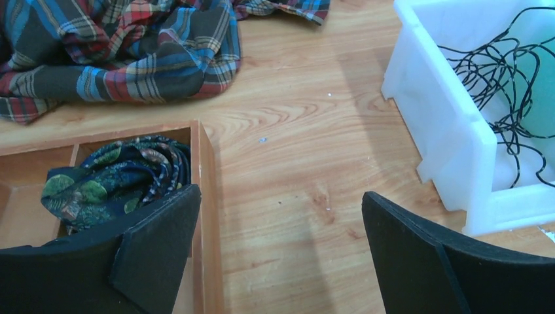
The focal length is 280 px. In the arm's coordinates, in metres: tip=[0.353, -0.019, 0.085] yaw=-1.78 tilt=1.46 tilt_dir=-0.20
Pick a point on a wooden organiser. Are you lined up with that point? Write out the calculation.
Wooden organiser: pixel (29, 226)
Where the gripper would land if it went straight down: (287, 238)
Error right in the picture: about -0.201 m
Error up in the picture: about 0.006 m
Picture right, in the arm's axes = (cos(yaw), sin(yaw)) = (cos(-1.78), sin(-1.78)) = (-0.208, -0.978)
Picture up, in the arm's axes = (-sin(yaw), cos(yaw)) = (0.978, -0.208)
Move = error right * picture right + error up * picture up = -0.201 * (-0.208, -0.978) + 0.006 * (0.978, -0.208) = (0.048, 0.195) m
New position = tip + move = (0.353, -0.019) + (0.048, 0.195) = (0.401, 0.176) m
Distance to move = sqrt(0.048^2 + 0.195^2) = 0.201 m
Lined up (within 0.02 m)? 0.201 >= 0.02, so no
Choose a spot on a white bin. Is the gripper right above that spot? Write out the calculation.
White bin: pixel (457, 24)
Where the gripper would land if it went straight down: (287, 238)
Error right in the picture: about 0.148 m
Error up in the picture: about 0.165 m
Picture right, in the arm's axes = (cos(yaw), sin(yaw)) = (cos(-1.78), sin(-1.78)) = (-0.208, -0.978)
Picture up, in the arm's axes = (-sin(yaw), cos(yaw)) = (0.978, -0.208)
Move = error right * picture right + error up * picture up = 0.148 * (-0.208, -0.978) + 0.165 * (0.978, -0.208) = (0.131, -0.179) m
New position = tip + move = (0.353, -0.019) + (0.131, -0.179) = (0.484, -0.198) m
Distance to move = sqrt(0.131^2 + (-0.179)^2) = 0.222 m
Lined up (within 0.02 m)? 0.222 >= 0.02, so no
